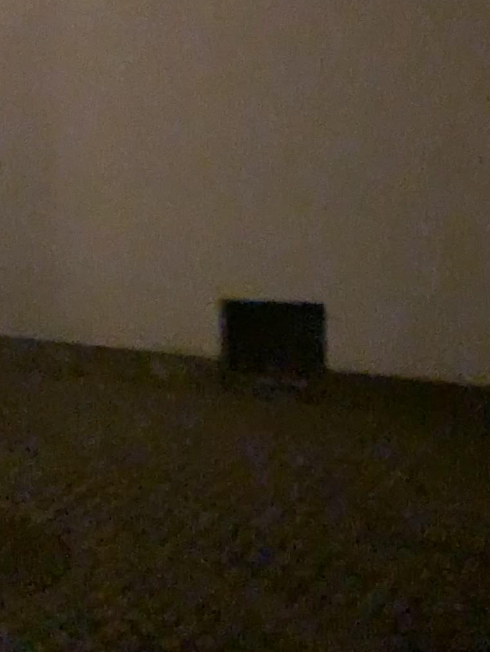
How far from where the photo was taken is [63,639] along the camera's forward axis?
10.1 ft

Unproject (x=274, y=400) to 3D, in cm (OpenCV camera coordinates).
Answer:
(15, 36, 500)

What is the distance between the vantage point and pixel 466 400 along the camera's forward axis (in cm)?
480

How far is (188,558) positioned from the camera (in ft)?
12.0

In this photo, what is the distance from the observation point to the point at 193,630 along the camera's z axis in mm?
3144

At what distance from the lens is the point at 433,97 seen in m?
4.65

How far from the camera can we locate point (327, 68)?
191 inches

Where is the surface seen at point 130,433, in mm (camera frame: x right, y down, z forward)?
(-522, 490, 4784)

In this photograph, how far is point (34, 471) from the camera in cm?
442

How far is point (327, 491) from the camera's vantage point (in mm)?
4086

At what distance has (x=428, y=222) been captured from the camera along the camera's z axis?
4759mm
